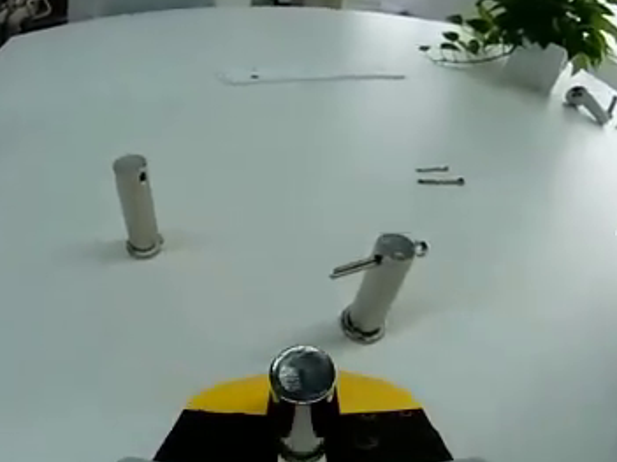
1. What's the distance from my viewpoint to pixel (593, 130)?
It's roughly 24in from the lens.
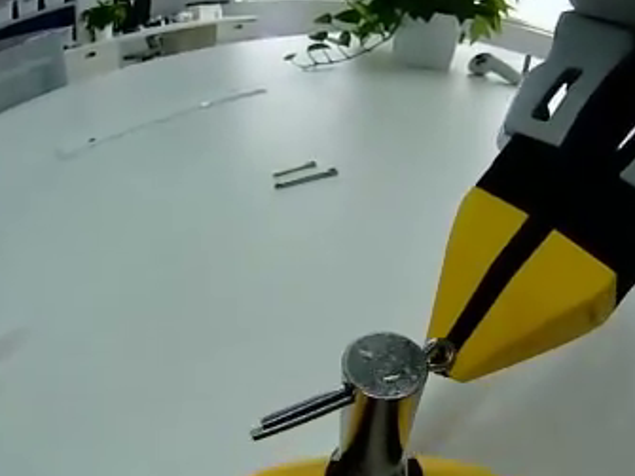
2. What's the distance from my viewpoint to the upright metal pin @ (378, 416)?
It's roughly 3in from the lens.
